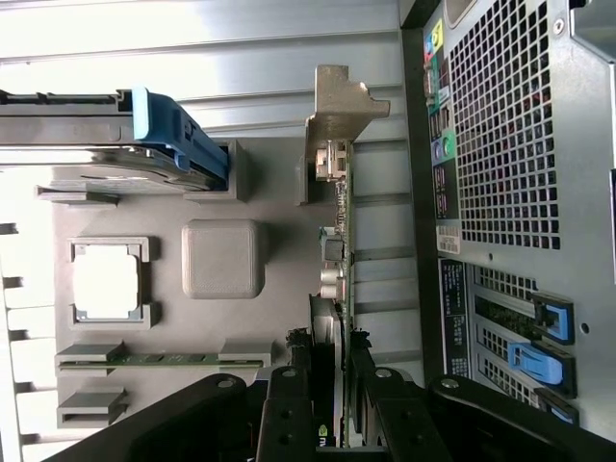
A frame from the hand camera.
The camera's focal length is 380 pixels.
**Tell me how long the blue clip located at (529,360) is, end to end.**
2.2 cm.

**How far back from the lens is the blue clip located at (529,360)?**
15.2 cm.

